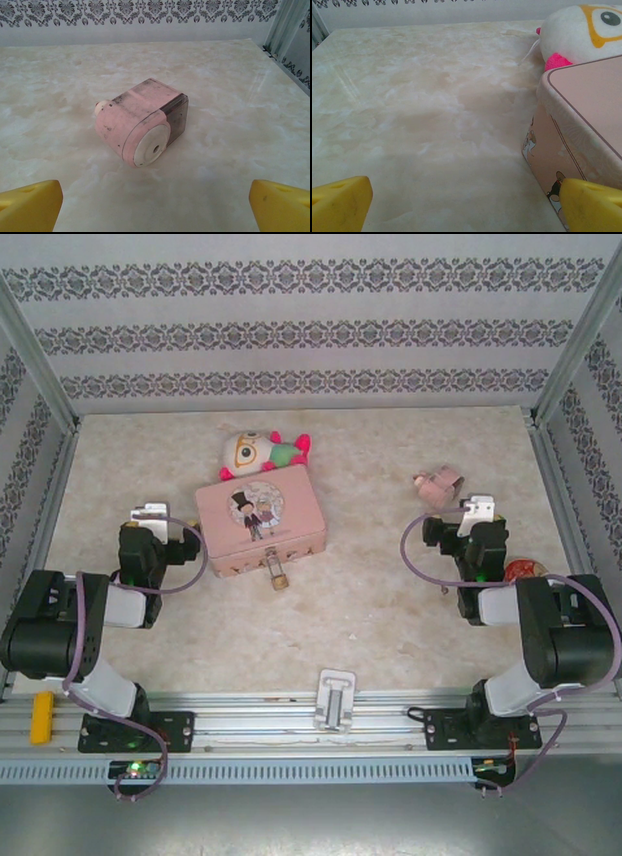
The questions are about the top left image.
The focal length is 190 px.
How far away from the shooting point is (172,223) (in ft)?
0.530

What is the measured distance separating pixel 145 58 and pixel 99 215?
28.6 cm

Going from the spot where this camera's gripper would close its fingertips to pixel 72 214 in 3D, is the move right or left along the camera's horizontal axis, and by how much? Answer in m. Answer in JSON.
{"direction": "left", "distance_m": 0.074}

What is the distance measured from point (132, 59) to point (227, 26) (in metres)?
0.231

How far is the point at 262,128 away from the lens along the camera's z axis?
0.779ft

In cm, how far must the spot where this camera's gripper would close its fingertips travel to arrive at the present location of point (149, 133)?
7.7

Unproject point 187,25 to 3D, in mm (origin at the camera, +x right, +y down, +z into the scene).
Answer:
(71, -204, 416)

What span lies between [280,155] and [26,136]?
0.297m

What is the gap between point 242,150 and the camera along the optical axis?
21.4 centimetres

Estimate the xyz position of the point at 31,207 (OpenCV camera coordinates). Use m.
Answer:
(-0.047, 0.034, 0.072)

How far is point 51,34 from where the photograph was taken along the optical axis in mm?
412

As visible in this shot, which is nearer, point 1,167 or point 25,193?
point 25,193

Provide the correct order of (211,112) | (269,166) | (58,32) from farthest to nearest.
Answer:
(58,32) > (211,112) > (269,166)

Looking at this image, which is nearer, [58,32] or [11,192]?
[11,192]

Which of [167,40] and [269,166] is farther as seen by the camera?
[167,40]

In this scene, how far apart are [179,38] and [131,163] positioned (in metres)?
0.352

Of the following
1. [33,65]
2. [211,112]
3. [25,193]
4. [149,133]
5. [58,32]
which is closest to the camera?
[25,193]

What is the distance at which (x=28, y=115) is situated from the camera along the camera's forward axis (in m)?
0.258

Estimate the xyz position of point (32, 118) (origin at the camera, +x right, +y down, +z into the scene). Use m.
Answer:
(-0.164, 0.001, 0.252)

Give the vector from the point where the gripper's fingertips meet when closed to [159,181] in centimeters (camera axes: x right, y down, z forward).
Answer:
(0.3, 2.7, 9.6)

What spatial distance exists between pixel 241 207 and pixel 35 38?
49.3cm

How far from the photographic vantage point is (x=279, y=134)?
0.231 m

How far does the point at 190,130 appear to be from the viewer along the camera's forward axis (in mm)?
236

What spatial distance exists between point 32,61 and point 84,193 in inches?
12.15

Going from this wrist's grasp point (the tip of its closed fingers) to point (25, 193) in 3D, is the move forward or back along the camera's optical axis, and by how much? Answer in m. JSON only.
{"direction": "back", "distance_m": 0.017}

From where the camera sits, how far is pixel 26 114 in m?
0.258

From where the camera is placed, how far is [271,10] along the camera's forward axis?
40.2 cm
